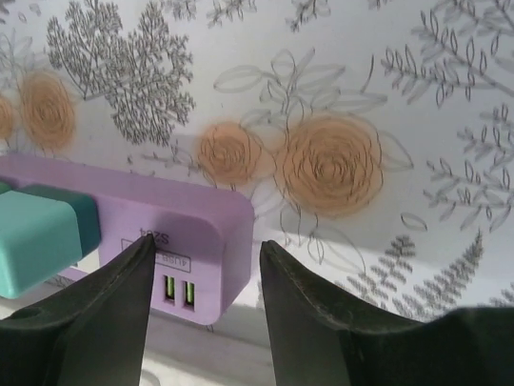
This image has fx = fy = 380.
does the teal plug near 10,243 fall within 5cm of gripper tips
(yes/no) -> No
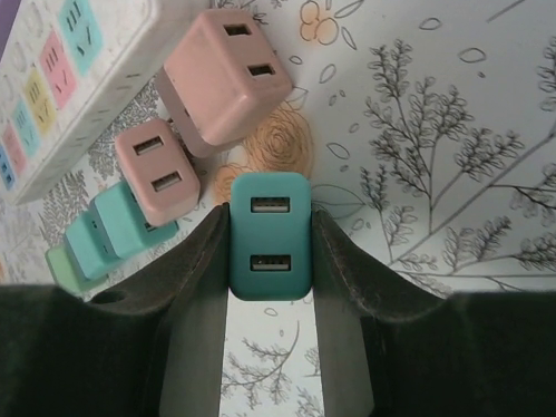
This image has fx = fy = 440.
does the white socket strip fall within 10cm of gripper tips
(yes/no) -> No
